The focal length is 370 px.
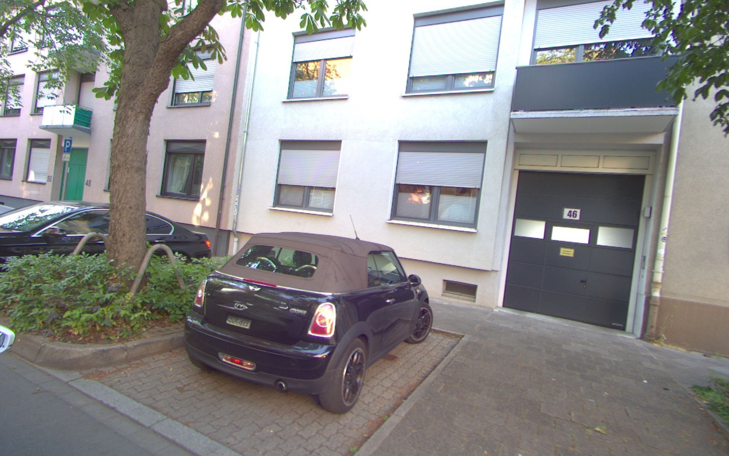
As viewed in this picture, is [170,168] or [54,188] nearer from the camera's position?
[170,168]

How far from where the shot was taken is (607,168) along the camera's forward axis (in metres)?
7.63

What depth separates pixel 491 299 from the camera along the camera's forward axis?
8.13 meters

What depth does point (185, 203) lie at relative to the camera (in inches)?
488

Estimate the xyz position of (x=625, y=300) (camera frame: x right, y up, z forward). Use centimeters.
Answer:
(523, -121, 754)

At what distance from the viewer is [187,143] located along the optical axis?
12627mm

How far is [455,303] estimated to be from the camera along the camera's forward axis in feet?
27.5

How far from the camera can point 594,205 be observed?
7.84 meters

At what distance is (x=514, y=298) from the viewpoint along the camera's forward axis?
27.7 feet

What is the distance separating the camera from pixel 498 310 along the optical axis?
316 inches

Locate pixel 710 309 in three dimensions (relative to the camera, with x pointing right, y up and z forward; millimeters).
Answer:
(5928, -1187, 6440)

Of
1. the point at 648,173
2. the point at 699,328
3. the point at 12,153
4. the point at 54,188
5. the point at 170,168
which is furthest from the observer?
the point at 12,153

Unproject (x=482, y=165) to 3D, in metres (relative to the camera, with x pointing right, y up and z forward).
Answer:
(2.58, 1.56, 8.30)

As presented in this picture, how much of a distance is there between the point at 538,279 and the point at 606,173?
8.19ft

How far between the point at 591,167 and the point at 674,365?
3946 mm

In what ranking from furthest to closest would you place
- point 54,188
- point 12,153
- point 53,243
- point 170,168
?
1. point 12,153
2. point 54,188
3. point 170,168
4. point 53,243

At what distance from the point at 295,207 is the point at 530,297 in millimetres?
6413

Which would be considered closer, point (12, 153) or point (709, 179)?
point (709, 179)

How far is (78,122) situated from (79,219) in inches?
459

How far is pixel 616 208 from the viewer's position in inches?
302

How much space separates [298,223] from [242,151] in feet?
9.95

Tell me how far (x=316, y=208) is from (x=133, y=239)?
6.17 meters

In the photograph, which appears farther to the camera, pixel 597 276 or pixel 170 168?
pixel 170 168
